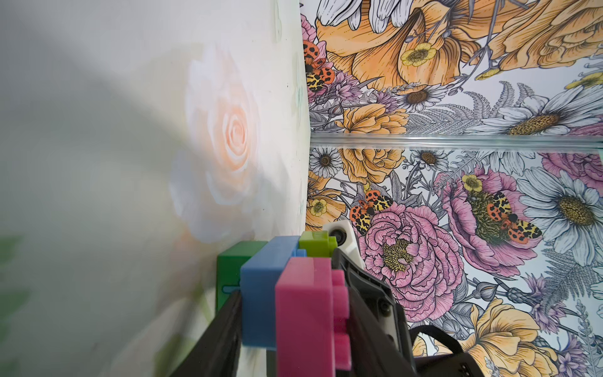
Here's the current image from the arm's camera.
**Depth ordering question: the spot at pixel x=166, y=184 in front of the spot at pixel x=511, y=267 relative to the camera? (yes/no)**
Yes

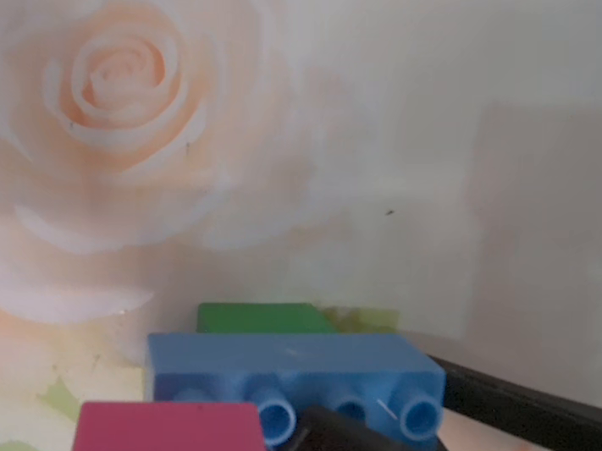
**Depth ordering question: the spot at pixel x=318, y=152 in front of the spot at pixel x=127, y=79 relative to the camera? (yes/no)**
No

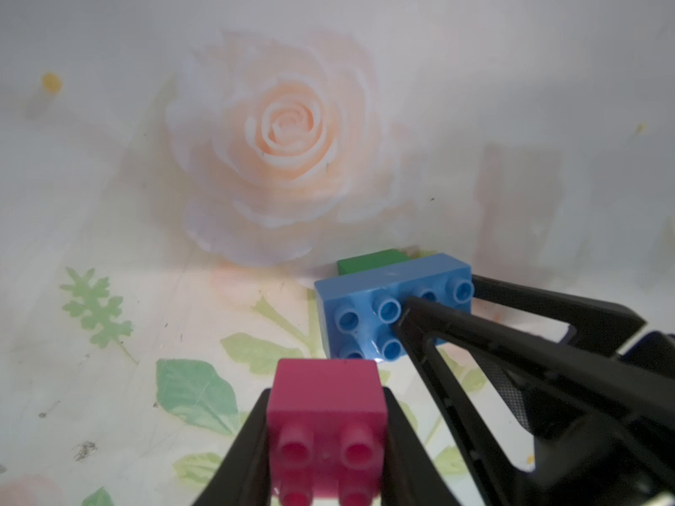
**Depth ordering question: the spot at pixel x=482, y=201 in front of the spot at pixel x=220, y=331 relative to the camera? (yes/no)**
No

